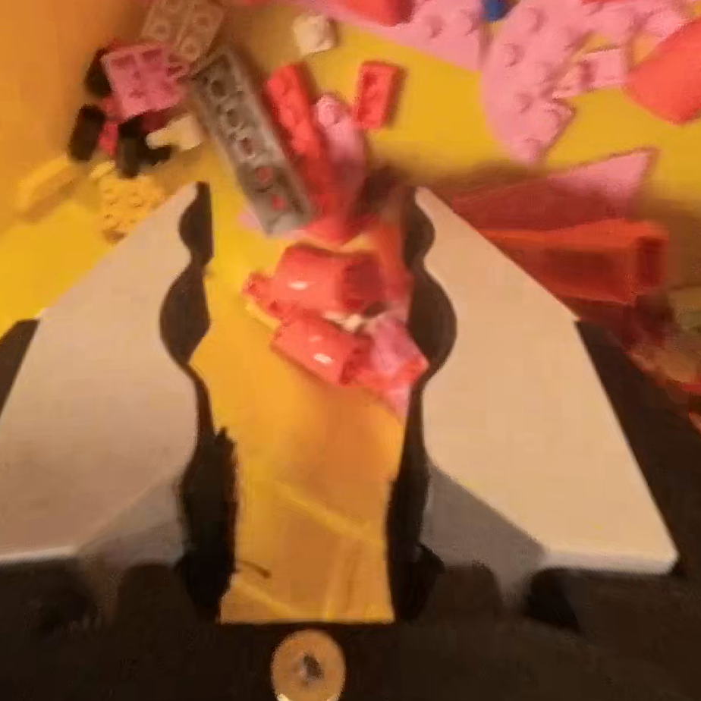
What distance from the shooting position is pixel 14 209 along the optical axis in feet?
0.535

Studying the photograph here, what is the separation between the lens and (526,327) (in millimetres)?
95

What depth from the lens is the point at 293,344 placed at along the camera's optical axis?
0.619 feet

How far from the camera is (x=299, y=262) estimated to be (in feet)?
0.555

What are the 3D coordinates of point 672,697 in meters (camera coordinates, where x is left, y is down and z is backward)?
(-0.025, 0.027, -0.056)

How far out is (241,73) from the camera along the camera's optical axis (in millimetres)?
141

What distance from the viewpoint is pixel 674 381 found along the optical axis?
178 millimetres

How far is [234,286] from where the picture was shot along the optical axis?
19.4cm

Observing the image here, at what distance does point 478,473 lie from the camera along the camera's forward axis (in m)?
0.075

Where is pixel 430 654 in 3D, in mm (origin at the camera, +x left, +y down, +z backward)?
(-6, 24, -57)

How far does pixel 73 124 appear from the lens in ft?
0.522
